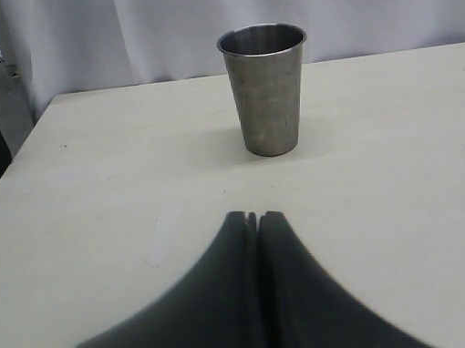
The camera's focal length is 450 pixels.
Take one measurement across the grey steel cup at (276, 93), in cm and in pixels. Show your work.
Actual size ≈ 13.8 cm
Opposite edges: (257, 25), (292, 148)
Apparent size = √((292 - 257)² + (148 - 25)²) = 128 px
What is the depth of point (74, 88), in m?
0.672
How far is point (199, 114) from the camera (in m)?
0.581
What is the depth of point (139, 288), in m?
0.348
